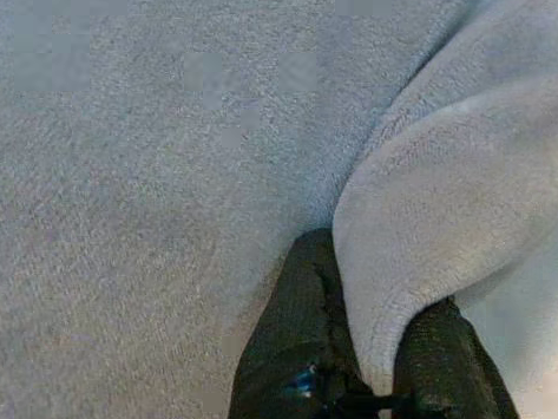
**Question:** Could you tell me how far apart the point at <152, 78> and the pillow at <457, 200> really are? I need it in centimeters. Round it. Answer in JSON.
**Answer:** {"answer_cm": 6}

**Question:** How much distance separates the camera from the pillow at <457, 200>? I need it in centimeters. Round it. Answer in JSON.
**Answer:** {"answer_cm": 8}

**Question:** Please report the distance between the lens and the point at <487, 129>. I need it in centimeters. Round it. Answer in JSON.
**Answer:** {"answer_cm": 8}

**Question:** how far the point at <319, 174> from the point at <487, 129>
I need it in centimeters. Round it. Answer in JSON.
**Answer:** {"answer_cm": 3}

